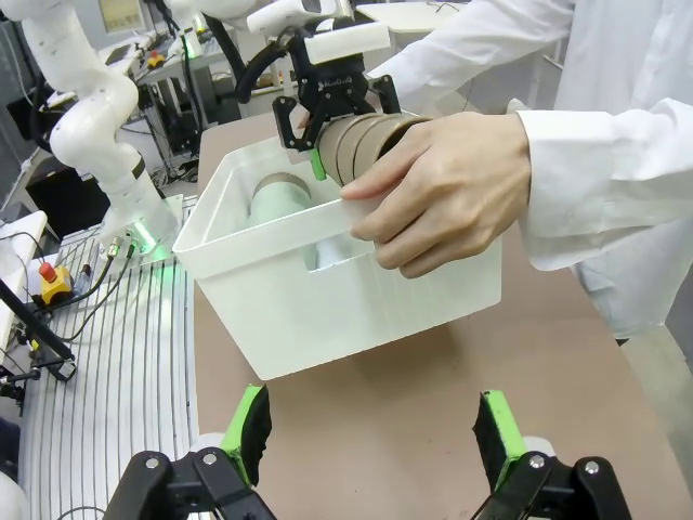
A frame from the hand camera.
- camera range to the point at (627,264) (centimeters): 48.9
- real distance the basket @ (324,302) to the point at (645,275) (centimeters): 49.3
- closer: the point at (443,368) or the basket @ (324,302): basket @ (324,302)
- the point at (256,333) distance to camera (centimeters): 35.0
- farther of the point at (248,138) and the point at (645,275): point at (248,138)
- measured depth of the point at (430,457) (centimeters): 41.5
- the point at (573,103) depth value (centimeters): 50.3
